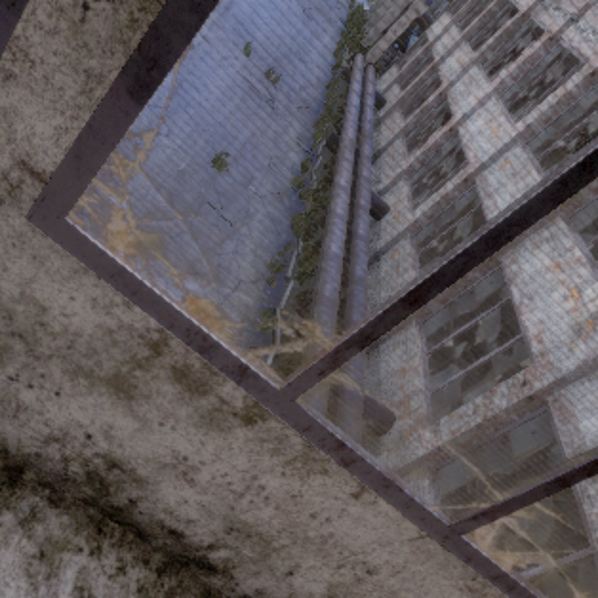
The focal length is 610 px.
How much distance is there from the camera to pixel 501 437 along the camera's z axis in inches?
378

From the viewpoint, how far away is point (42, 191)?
1.40 meters

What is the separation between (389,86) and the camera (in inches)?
1319

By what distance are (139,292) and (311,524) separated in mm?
936

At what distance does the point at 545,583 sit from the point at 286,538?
12.6 meters

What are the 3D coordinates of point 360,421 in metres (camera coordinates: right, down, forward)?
(1.06, 2.24, 10.78)

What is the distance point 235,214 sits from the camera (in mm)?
15190

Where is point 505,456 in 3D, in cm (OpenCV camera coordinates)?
(496, 391, 1493)

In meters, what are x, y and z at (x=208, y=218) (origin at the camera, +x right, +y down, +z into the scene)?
(-2.14, -1.77, 14.18)

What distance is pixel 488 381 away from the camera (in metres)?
17.4

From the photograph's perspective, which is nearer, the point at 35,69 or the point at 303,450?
the point at 35,69

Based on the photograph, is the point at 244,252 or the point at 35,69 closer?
the point at 35,69

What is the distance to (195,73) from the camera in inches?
755

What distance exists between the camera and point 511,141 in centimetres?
1645

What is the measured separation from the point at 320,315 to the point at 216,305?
2.12 m

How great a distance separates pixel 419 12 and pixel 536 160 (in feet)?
81.0

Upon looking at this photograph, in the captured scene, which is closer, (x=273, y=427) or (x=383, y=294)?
(x=273, y=427)

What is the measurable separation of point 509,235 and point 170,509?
4.35 feet

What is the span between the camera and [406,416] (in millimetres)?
11623

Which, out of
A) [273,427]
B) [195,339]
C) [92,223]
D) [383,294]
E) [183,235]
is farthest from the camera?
[383,294]

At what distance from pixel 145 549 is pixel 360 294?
12.5m

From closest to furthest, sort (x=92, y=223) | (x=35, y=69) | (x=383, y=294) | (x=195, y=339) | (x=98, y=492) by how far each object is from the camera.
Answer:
(x=35, y=69), (x=195, y=339), (x=98, y=492), (x=92, y=223), (x=383, y=294)

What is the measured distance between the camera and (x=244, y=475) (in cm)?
180
